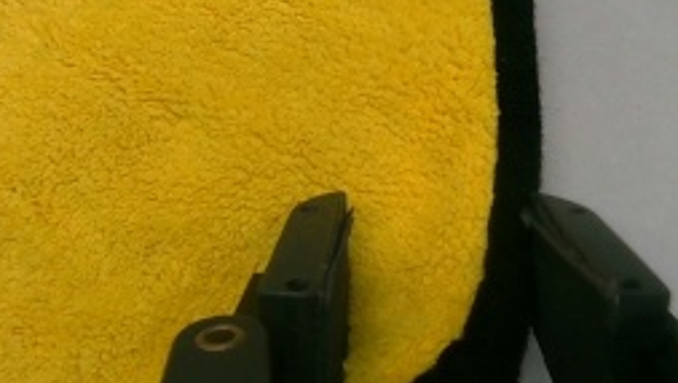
please estimate depth for the spot at (9, 234)
I need it in centimetres. No need to be exact.
=> Roughly 10cm.
What's the z-distance of the spot at (309, 113) from the camera? I need it in centimetres. No need to be exact.
=> The spot at (309, 113) sits about 11cm away.
The spot at (170, 277) vs the spot at (641, 346): is the first one farther from the camera?
=> yes
